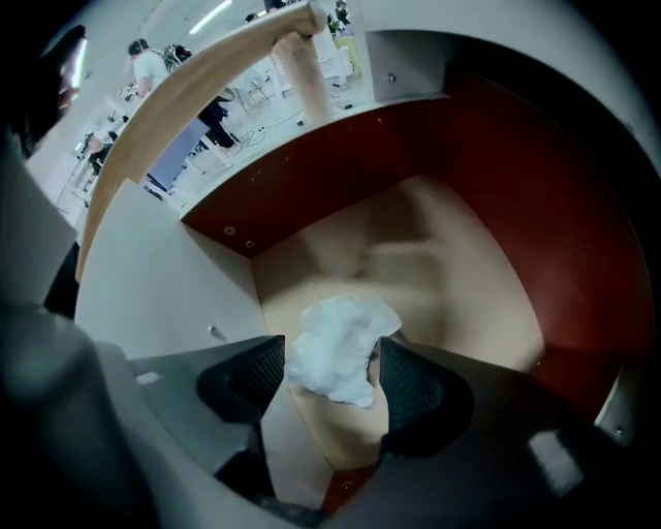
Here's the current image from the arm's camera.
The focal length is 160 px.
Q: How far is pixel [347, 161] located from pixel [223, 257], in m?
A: 0.168 m
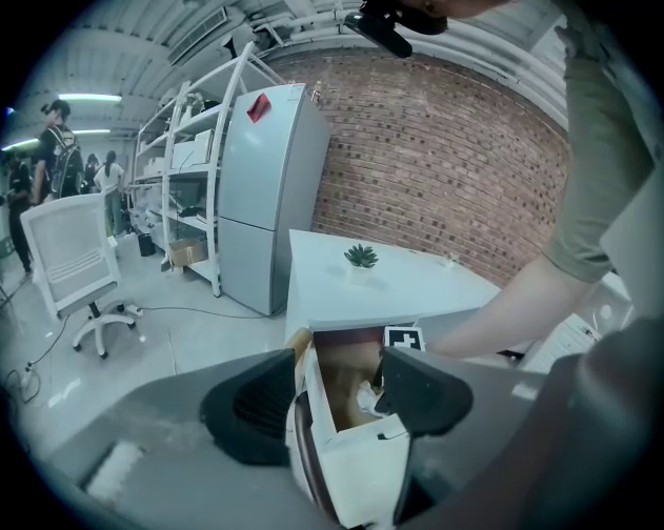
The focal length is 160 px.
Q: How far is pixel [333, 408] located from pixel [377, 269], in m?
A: 0.400 m
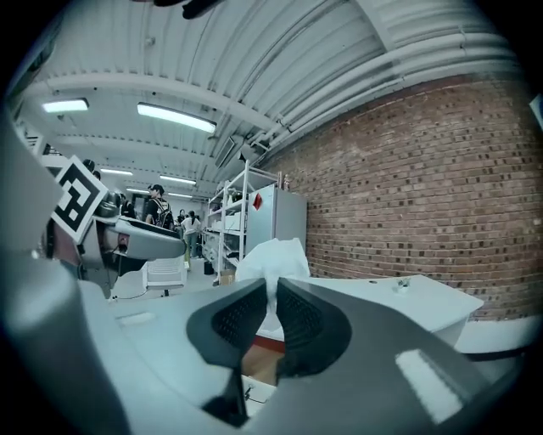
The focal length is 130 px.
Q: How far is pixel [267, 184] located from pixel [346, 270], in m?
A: 1.735 m
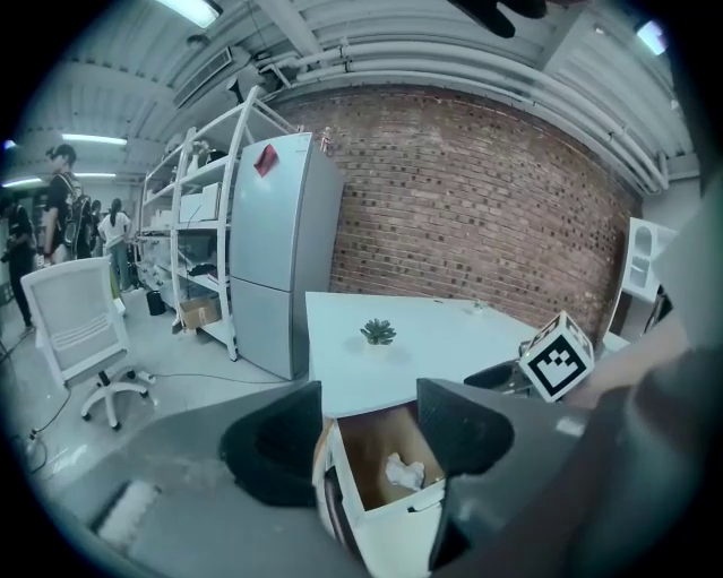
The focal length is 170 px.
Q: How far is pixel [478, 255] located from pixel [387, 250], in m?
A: 0.672 m
